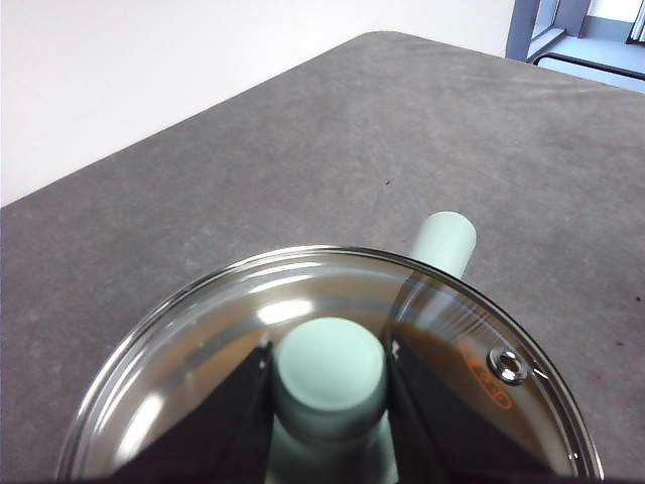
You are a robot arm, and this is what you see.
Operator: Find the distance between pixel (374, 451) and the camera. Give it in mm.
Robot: 114 millimeters
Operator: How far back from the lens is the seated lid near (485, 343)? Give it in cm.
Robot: 16.1 centimeters
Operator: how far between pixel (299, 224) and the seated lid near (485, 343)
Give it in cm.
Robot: 29.1 centimeters
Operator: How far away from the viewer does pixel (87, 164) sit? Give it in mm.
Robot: 522 millimeters
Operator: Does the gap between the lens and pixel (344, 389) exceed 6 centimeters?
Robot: Yes
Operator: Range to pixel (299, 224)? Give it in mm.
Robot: 435 millimeters
